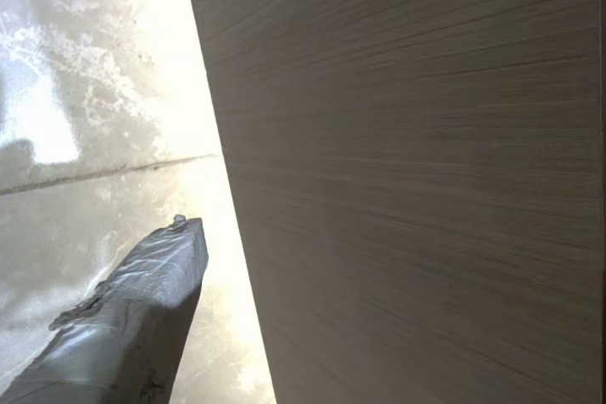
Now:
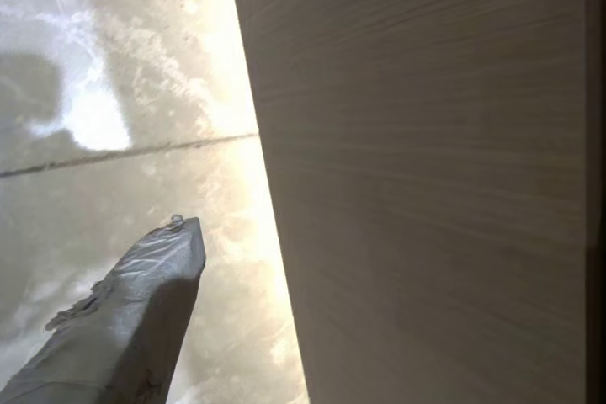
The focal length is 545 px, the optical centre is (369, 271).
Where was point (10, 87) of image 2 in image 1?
out of view
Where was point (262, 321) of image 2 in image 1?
[228, 346]
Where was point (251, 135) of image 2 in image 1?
[213, 155]
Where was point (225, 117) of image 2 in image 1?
[182, 138]
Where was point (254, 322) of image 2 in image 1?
[220, 349]
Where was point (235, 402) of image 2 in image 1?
out of view
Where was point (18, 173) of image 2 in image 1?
out of view
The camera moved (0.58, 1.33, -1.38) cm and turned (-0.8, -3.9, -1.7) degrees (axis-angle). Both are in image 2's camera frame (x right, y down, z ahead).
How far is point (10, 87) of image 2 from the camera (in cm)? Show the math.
Same point in image 1: out of view, so can't triangulate
Depth ≈ 44.4 cm
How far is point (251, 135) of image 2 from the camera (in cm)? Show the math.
Same point in image 1: (213, 155)
Lens distortion: small
Corrected for the turn = (213, 155) rotated by (0.8, 3.9, 1.7) degrees = (256, 145)
Parallax in y = 145 - 135 = 10 px
Pixels from centre = 145 - 271 = -126 px
Depth = (focal length · move down - pixels from centre · move ahead) / parallax = (545 · 1.33 - (-126) · (-1.38)) / 10 = (724.85 - 173.88) / 10 = 550.97 / 10 = 55.1 cm
